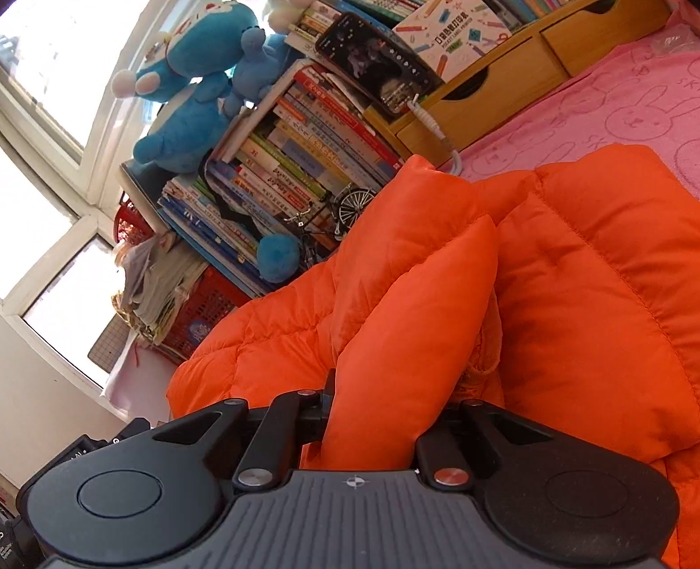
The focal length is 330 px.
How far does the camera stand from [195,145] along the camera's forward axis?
459 mm

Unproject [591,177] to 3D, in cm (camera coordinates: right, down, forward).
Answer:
(11.1, -5.1, 11.8)

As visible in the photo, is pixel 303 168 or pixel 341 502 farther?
pixel 303 168

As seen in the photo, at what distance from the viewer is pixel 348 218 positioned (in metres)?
0.487

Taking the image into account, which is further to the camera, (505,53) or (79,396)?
(79,396)

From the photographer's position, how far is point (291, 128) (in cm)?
45.5

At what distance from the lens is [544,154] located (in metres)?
0.254

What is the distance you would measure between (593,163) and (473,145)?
0.882 ft

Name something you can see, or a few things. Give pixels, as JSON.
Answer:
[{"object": "orange puffer jacket", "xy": [593, 305]}]

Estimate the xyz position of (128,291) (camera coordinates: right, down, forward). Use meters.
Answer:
(-0.465, 0.008, 0.589)

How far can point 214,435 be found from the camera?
67mm

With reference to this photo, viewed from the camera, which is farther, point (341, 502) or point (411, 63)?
point (411, 63)

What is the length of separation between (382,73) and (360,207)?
198mm

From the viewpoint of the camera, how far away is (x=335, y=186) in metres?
0.516

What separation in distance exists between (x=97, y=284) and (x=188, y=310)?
38.7cm

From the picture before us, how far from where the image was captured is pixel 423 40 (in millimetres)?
309

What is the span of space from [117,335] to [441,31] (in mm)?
920

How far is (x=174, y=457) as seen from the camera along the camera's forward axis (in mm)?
56
